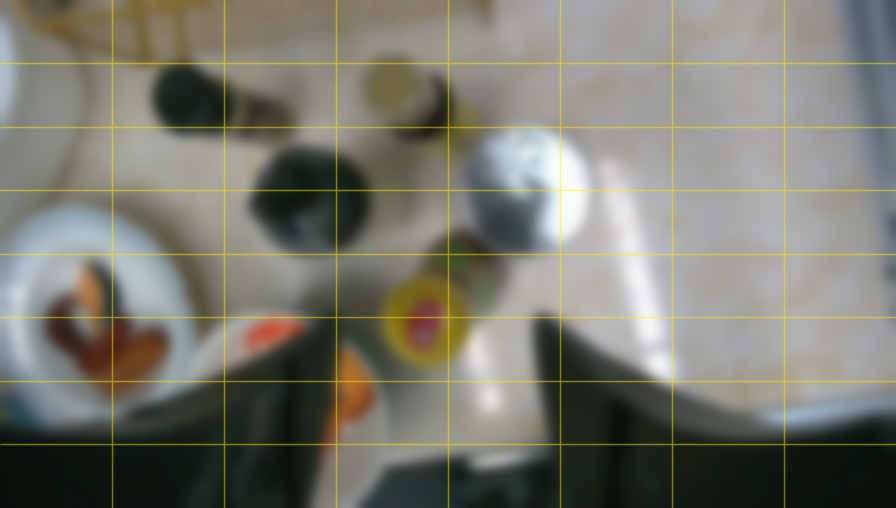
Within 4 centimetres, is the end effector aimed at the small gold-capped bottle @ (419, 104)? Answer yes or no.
yes

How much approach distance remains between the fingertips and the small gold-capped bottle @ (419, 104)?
9.6 centimetres

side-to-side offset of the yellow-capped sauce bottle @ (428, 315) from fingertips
left: 0.3 centimetres

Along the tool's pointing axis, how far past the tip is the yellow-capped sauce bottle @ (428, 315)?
0.9 centimetres

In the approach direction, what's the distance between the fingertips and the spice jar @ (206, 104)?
15.7 centimetres

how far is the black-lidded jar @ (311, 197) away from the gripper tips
13.1 centimetres

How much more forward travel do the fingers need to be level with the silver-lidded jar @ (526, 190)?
6.4 centimetres

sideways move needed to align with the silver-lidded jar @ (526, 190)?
right: 3.7 centimetres

